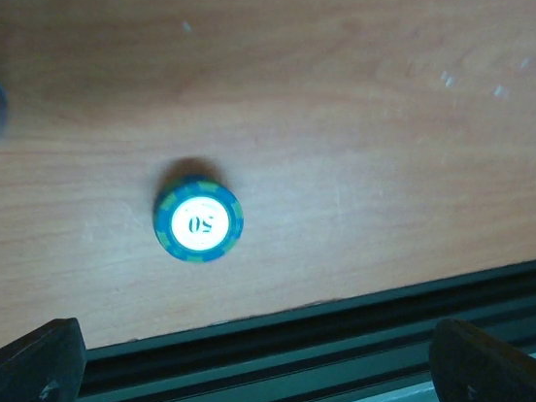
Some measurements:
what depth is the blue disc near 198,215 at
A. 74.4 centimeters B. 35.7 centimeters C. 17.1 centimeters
C.
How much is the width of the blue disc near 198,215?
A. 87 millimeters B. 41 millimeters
B.
